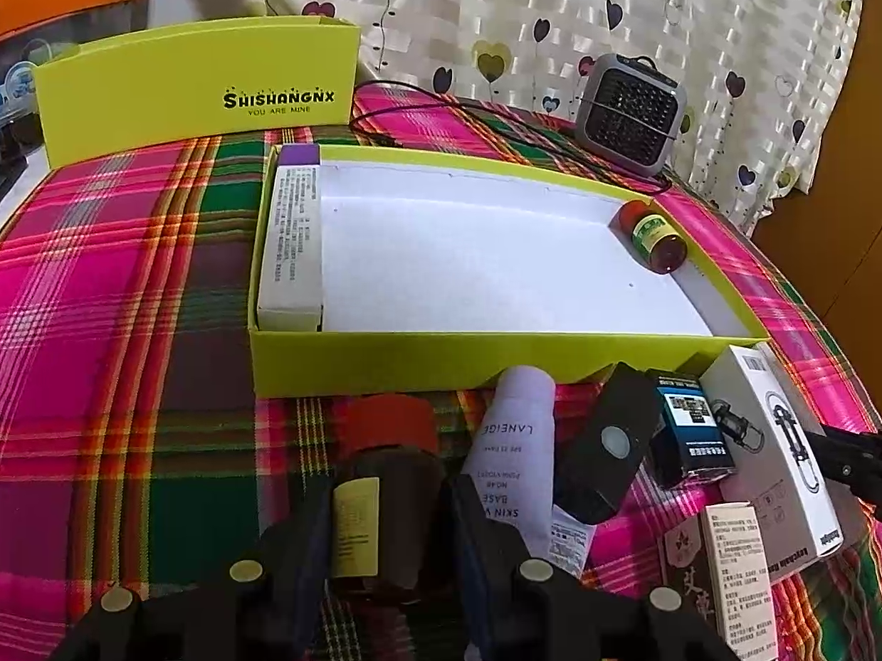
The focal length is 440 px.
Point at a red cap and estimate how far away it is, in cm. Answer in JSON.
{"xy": [377, 420], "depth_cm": 12.0}
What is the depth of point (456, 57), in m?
0.526
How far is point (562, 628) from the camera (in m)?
0.060
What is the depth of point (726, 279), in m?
0.221
